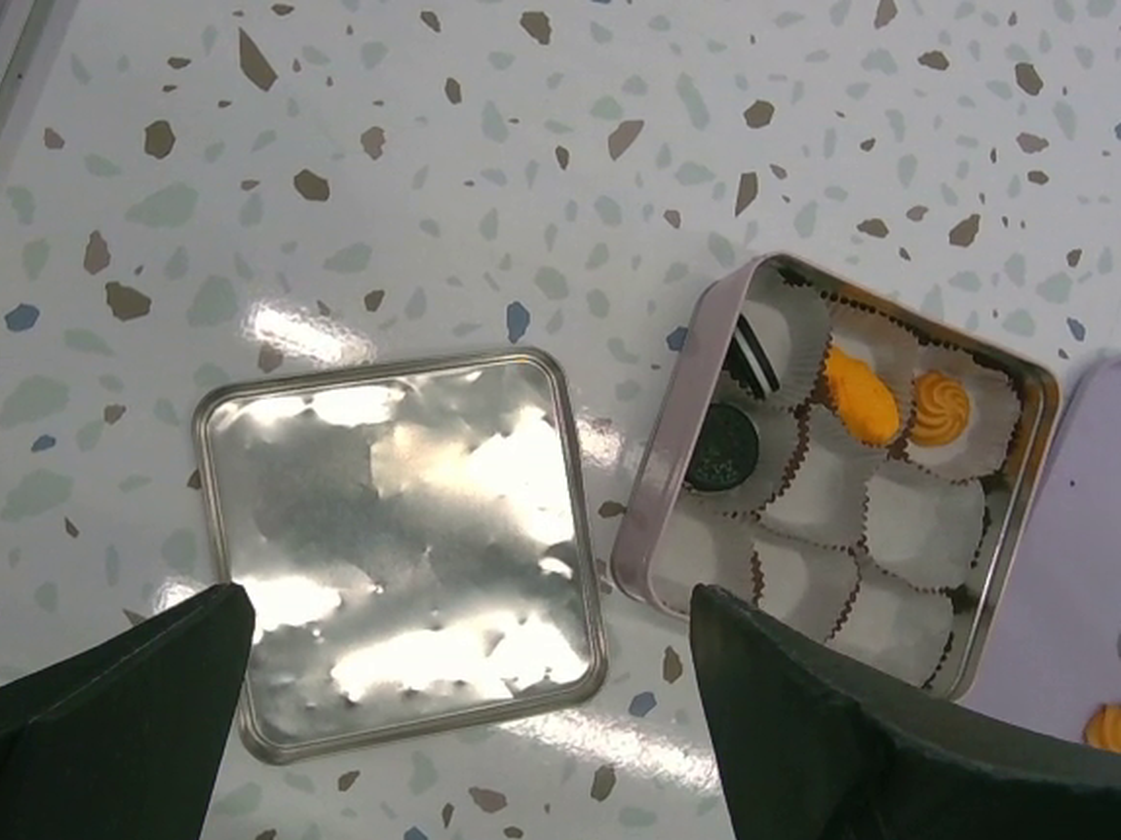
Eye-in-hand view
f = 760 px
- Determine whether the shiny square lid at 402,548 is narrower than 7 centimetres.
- no
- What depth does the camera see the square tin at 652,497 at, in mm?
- That's 375 millimetres.
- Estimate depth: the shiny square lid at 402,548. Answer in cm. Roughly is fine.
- Somewhere near 38 centimetres.
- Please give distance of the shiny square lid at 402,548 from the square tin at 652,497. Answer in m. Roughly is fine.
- Roughly 0.13 metres in a straight line.
